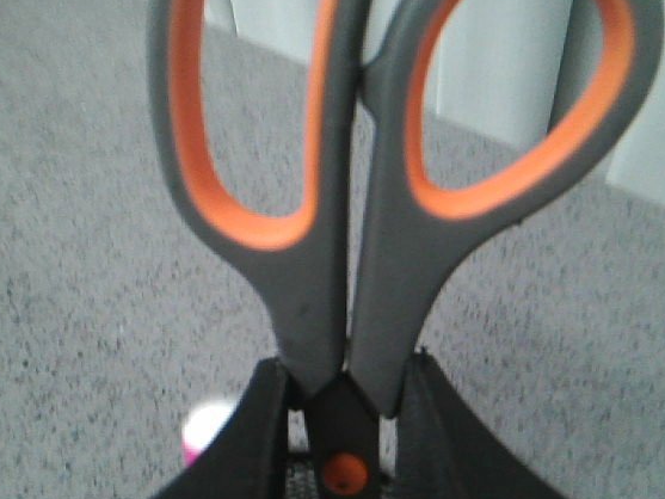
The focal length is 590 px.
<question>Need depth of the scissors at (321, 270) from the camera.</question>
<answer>Roughly 3.6 inches.</answer>
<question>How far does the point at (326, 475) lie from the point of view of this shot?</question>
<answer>The depth is 3.2 inches.</answer>
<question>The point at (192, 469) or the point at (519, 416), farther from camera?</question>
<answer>The point at (519, 416), it's more distant.</answer>
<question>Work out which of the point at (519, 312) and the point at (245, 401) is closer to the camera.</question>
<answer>The point at (245, 401) is in front.</answer>
